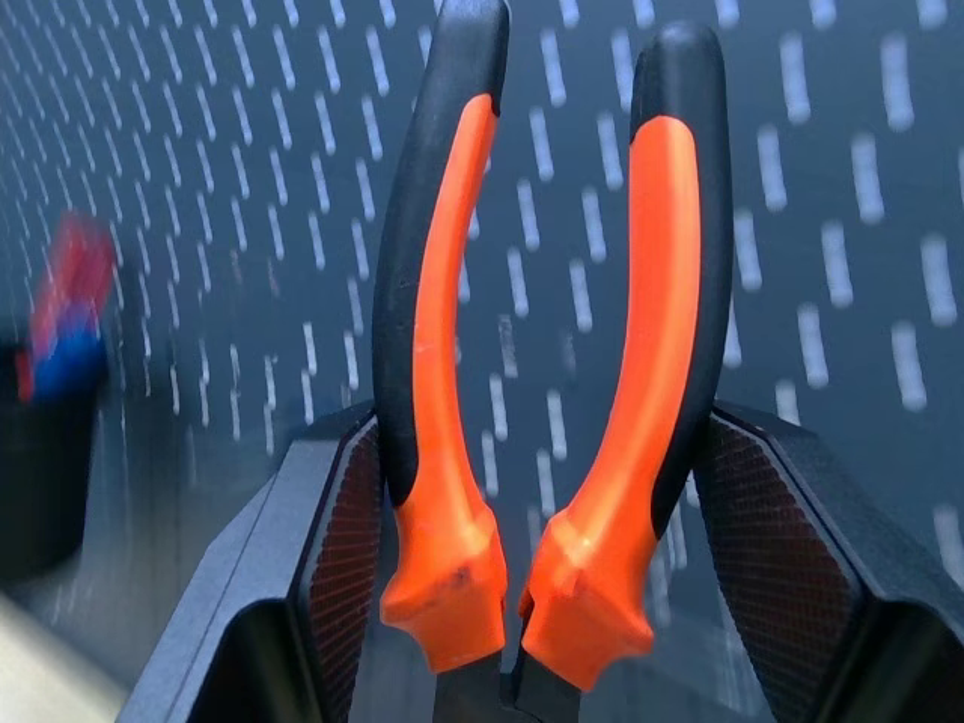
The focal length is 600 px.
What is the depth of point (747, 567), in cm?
7.8
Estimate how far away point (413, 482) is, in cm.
8.5
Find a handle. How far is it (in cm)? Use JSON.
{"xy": [580, 606], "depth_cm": 8.0}
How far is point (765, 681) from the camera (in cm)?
7.4
